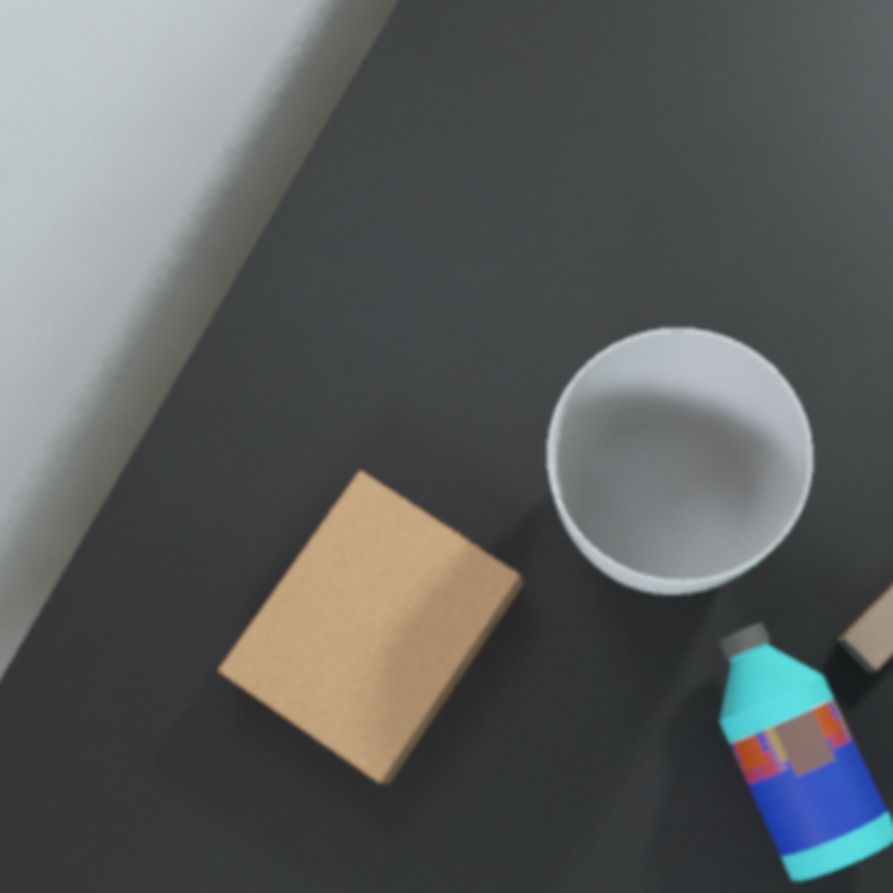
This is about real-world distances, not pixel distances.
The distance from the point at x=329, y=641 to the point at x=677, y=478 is 25.6 centimetres.
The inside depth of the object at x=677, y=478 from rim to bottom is 13.2 centimetres.
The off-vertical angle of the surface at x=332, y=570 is 90 degrees.
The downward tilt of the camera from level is 73 degrees.
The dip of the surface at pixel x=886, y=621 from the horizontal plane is 0 degrees.
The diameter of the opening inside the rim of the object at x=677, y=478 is 14.8 centimetres.
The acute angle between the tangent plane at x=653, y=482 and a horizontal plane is 0 degrees.
